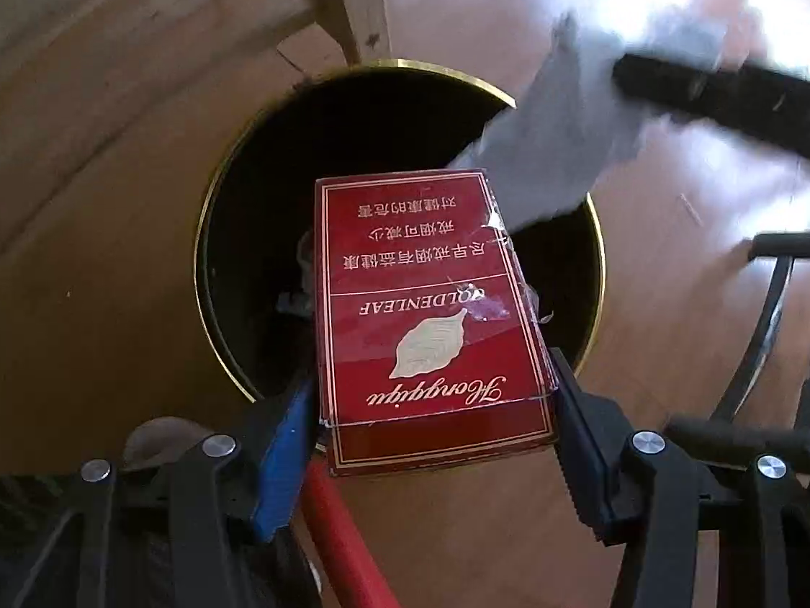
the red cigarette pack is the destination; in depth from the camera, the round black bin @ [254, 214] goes closer
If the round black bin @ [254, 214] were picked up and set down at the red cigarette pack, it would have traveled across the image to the right.
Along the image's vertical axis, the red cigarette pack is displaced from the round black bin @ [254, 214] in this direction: down.
